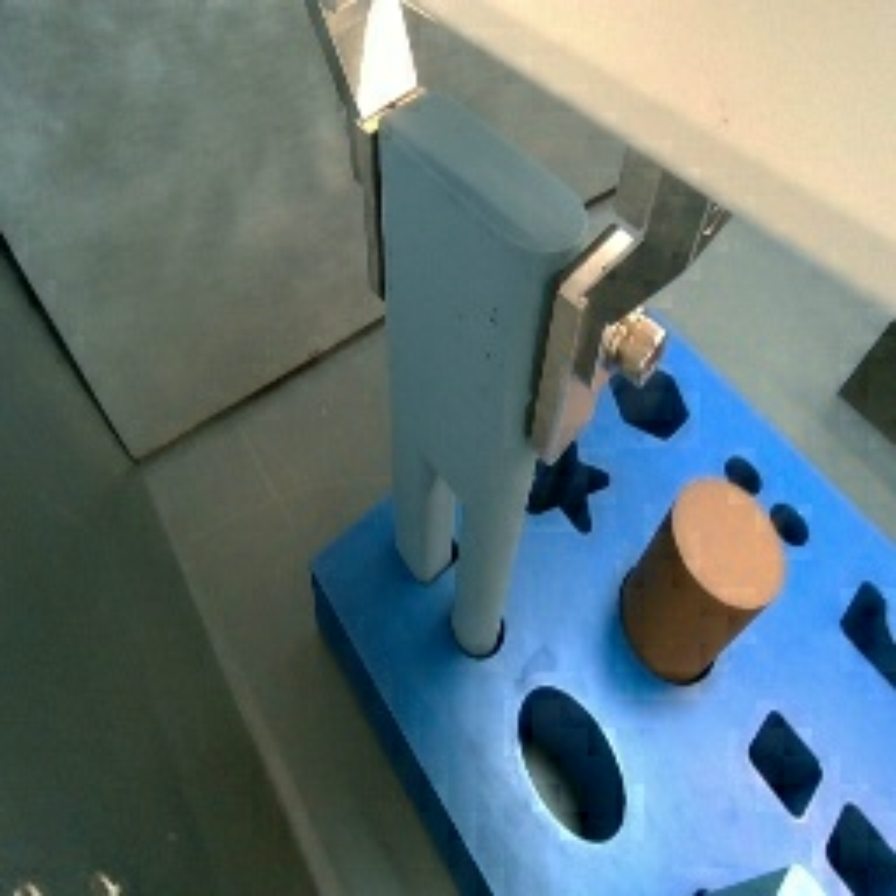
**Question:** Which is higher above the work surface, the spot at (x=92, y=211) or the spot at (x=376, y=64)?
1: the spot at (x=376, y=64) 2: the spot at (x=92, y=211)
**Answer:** 1

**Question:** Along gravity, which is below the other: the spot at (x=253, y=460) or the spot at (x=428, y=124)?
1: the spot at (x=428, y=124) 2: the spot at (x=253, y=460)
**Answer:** 2

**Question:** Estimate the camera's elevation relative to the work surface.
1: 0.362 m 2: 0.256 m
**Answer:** 2

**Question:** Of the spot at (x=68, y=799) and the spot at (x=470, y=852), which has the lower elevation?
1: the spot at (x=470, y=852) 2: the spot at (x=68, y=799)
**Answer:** 1

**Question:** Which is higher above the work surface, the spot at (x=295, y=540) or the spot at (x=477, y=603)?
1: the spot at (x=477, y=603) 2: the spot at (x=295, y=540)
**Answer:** 1

